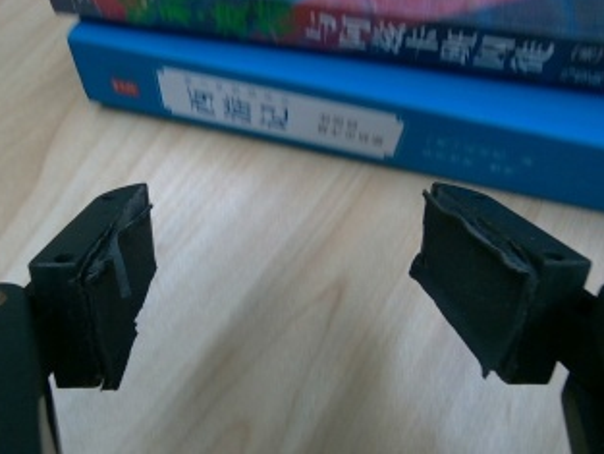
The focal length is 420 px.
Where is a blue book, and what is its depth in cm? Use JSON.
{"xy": [354, 114], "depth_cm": 13.4}
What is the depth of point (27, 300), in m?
0.069
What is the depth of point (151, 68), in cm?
14.5
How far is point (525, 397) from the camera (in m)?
0.114
